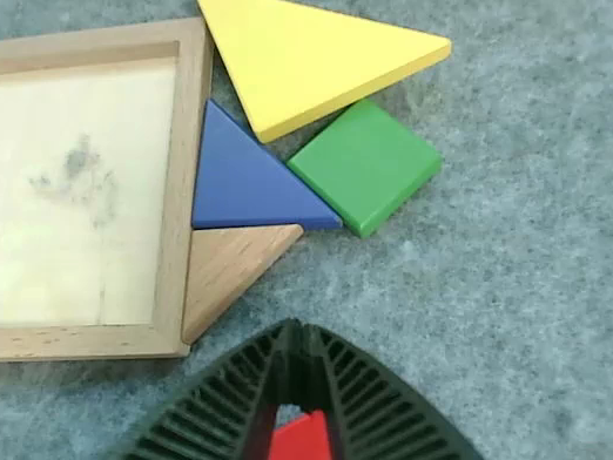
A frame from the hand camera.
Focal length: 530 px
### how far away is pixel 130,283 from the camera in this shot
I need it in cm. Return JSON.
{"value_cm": 17.1}

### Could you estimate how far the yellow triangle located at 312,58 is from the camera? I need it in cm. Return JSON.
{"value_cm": 17.2}

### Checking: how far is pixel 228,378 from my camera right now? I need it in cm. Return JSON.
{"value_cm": 10.5}

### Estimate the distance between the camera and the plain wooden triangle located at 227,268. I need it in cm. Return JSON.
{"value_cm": 15.9}

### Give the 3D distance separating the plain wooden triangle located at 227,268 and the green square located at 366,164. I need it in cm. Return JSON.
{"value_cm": 5.3}

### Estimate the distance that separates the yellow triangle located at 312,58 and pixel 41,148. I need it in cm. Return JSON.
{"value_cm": 10.3}

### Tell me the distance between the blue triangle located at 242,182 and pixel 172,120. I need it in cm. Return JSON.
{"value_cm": 3.7}

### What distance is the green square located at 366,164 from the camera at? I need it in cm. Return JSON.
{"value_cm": 16.2}

